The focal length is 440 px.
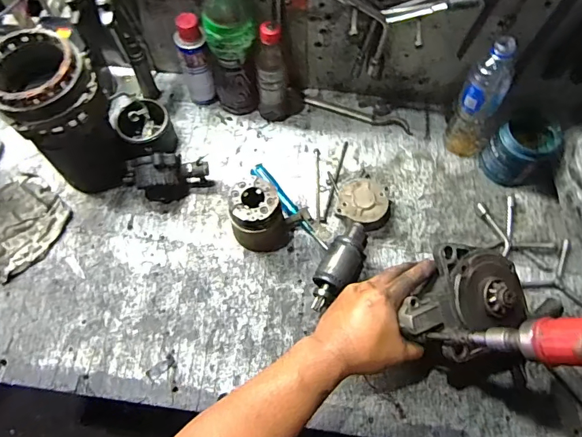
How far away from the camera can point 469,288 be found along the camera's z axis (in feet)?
1.594

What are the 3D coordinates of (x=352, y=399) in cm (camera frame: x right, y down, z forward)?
(8.6, 25.2, 61.6)

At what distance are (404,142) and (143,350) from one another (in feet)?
1.818

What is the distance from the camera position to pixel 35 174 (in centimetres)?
75.9

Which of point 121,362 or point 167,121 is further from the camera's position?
point 167,121

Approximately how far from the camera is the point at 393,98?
83.0cm

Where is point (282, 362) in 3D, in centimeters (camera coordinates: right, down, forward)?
(-1.0, 15.4, 47.5)

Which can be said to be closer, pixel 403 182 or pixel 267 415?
pixel 267 415

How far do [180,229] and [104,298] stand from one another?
0.155m

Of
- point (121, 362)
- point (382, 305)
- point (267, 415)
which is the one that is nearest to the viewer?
point (267, 415)

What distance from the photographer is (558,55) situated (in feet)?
2.197

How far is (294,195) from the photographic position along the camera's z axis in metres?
0.745

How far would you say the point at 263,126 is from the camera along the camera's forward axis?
809 millimetres

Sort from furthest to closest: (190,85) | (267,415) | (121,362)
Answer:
1. (190,85)
2. (121,362)
3. (267,415)

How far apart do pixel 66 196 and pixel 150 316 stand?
260 millimetres

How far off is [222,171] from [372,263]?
0.985 ft

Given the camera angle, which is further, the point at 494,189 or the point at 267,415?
the point at 494,189

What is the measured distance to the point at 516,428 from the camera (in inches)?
23.72

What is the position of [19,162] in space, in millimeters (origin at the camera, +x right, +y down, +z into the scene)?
(-475, -97, 774)

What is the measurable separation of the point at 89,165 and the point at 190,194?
6.36 inches

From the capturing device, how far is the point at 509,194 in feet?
2.480

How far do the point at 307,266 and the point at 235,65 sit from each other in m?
0.341

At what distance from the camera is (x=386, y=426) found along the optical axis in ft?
1.973
